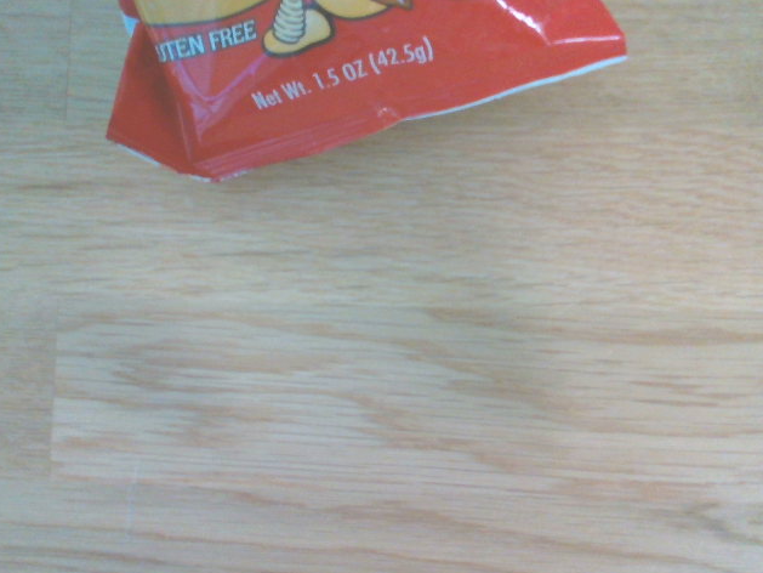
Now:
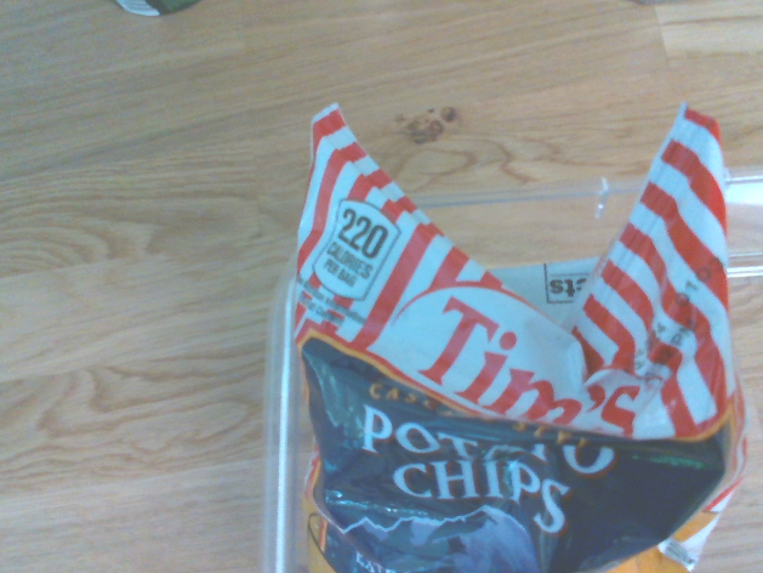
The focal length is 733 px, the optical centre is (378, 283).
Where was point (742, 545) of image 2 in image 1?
out of view
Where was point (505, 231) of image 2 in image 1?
out of view
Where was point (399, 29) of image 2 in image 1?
out of view
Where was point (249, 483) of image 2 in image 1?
out of view
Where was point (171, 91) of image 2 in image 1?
out of view
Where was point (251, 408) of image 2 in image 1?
out of view
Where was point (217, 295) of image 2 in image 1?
out of view
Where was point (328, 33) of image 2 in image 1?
out of view
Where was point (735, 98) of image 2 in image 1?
out of view
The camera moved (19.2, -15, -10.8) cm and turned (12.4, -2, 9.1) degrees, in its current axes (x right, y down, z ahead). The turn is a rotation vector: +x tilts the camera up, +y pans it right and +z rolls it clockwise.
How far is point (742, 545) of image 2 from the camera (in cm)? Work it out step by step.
Same point in image 1: out of view, so can't triangulate
Estimated depth ≈ 29.0 cm
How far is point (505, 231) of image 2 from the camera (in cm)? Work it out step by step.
Same point in image 1: out of view, so can't triangulate
Estimated depth ≈ 33.2 cm
